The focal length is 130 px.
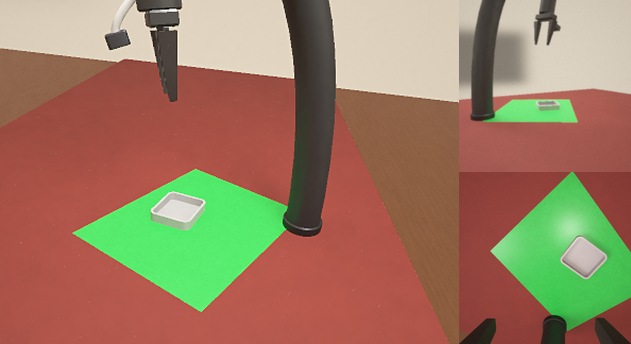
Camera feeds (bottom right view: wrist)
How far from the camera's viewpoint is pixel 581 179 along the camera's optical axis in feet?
1.051

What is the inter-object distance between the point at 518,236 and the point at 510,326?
36.8 centimetres

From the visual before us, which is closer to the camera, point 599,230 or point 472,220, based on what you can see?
point 599,230

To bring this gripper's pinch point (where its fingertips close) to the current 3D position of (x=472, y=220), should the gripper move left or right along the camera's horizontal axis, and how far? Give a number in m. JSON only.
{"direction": "left", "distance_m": 0.224}

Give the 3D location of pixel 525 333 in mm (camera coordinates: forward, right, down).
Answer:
(518, -77, 306)

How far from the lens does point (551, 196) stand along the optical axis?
13.51 inches

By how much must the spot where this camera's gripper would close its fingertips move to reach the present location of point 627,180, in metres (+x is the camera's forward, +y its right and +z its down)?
(0.203, 0.203, -0.244)

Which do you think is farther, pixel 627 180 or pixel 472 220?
pixel 472 220

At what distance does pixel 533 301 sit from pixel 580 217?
1.070 feet

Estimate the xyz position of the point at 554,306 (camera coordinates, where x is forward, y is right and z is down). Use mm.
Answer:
(456, 33, 175)

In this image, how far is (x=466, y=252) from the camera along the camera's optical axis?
43.9cm

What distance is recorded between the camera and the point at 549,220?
0.364 metres

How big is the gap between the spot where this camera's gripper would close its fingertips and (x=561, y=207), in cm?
31.4

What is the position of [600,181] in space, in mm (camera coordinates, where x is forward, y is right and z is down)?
(315, 140, -194)

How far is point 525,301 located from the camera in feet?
1.535

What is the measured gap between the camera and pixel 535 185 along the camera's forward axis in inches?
13.44

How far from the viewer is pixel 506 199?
1.195 ft

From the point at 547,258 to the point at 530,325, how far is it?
289mm

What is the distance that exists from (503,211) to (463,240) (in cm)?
17.3

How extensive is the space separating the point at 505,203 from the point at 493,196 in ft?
0.122

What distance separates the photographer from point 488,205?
37.7 centimetres

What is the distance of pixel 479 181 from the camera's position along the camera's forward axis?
360mm

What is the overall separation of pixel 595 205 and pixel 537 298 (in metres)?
0.351
